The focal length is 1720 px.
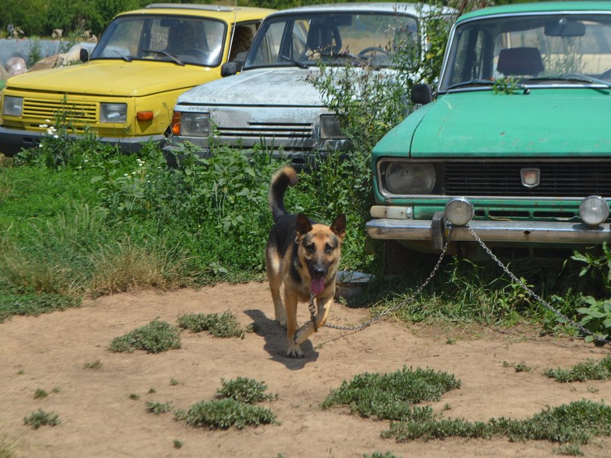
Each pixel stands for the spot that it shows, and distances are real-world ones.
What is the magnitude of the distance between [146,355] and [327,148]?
5474mm

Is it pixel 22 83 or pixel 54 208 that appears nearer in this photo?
pixel 54 208

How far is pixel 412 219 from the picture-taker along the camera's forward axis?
1143 centimetres

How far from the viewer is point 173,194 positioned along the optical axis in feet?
51.0

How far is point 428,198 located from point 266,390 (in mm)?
2419

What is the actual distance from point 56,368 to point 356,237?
4955mm

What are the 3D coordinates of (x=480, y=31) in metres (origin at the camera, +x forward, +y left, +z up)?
(13.87, -1.41, 1.60)

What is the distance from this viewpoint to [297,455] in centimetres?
771

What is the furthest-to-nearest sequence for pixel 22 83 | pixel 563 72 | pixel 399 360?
pixel 22 83, pixel 563 72, pixel 399 360

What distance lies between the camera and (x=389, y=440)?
26.4 feet

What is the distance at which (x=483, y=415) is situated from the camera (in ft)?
27.8

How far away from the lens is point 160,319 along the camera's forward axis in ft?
40.6

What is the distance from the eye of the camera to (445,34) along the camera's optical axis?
51.3 feet

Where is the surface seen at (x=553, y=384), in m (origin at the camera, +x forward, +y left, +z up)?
(9.45, -1.36, -0.86)

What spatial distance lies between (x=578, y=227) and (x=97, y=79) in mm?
10549

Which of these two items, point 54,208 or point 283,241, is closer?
point 283,241

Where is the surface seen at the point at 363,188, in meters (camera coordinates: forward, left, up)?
(13.86, -0.47, 0.33)

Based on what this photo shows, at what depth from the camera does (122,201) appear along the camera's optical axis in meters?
15.8

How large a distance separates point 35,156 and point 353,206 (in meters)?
6.62

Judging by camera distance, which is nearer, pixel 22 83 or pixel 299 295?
pixel 299 295

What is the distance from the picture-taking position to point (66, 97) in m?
19.8

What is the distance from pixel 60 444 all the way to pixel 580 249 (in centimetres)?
447

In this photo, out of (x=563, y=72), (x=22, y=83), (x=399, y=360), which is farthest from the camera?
(x=22, y=83)
